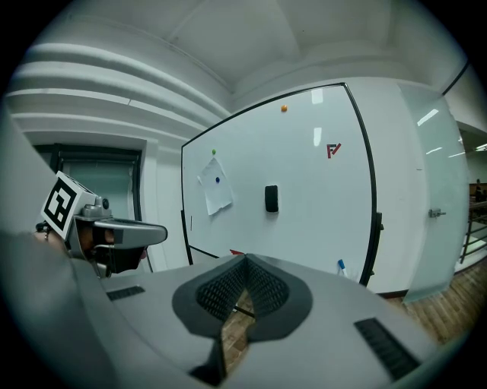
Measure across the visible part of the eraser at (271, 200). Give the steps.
Real span ~ 11.3 cm
Opposite edges: (271, 185), (271, 212)
Span in the image = 212 - 185 = 27 px
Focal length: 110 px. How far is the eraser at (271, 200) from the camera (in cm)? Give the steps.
Depth = focal length * real span / span in the image = 110 * 11.3 / 27 = 46.0 cm
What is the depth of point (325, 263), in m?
0.382
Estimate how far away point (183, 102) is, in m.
0.765
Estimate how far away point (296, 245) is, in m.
0.451
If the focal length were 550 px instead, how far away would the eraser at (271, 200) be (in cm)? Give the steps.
Depth = focal length * real span / span in the image = 550 * 11.3 / 27 = 230.2 cm
